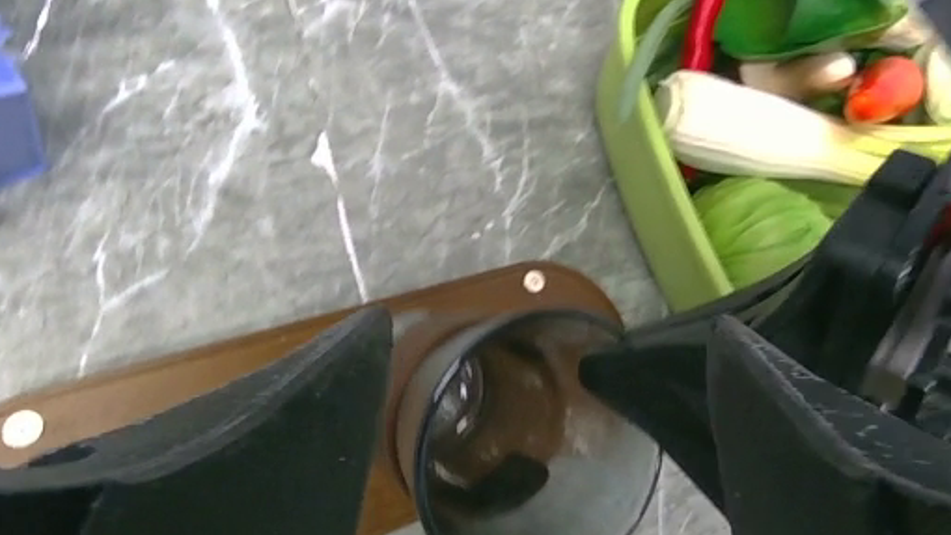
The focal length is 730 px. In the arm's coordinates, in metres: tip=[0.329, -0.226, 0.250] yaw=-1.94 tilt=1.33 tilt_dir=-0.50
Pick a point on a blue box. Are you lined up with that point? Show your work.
Blue box: at (13, 153)
Going straight down, the gripper lands at: (456, 383)
Gap right in the image ≈ -0.146 m
Gap up in the image ≈ 0.106 m
Image right, in the arm's axes = (cos(yaw), sin(yaw)) = (cos(-1.94), sin(-1.94)) = (-0.361, -0.933)
Image up, in the arm's axes = (-sin(yaw), cos(yaw)) = (0.933, -0.361)
Move = gap right · image right + gap up · image up = -0.146 · (-0.361, -0.933) + 0.106 · (0.933, -0.361) = (0.152, 0.098) m
Goal = tip + move = (0.329, -0.226) + (0.152, 0.098) = (0.481, -0.128) m
Length of the move = √(0.152² + 0.098²) = 0.181 m
Lined up (within 0.02 m)? 0.181 ≥ 0.02, so no
